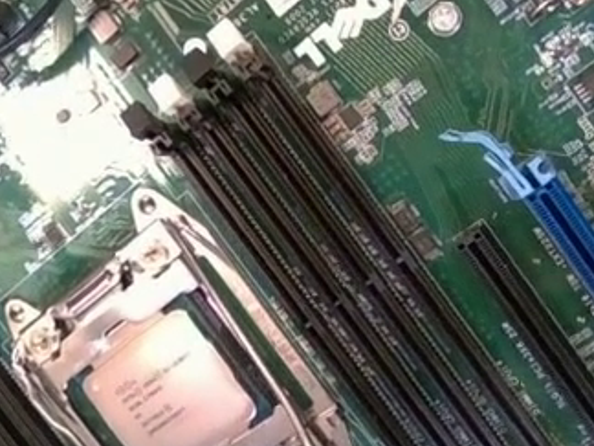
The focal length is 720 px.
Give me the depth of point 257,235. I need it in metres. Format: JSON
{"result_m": 0.196}
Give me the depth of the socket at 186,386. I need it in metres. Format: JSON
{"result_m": 0.202}
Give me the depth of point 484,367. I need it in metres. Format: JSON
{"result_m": 0.186}
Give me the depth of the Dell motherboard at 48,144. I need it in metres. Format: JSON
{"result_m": 0.211}
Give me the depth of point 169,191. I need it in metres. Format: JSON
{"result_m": 0.204}
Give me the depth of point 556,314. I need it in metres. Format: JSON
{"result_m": 0.185}
